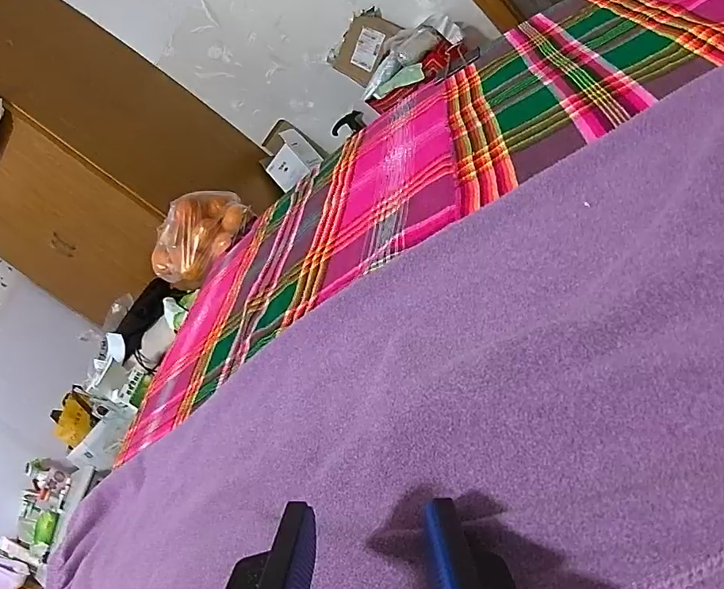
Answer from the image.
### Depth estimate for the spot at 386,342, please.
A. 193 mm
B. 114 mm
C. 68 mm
A

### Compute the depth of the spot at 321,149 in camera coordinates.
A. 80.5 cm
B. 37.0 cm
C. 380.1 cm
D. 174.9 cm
D

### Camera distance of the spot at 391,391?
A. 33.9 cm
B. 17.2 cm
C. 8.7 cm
B

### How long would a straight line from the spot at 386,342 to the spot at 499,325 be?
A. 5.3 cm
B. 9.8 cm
A

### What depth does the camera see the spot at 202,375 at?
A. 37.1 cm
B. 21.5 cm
A

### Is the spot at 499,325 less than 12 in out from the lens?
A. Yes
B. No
A

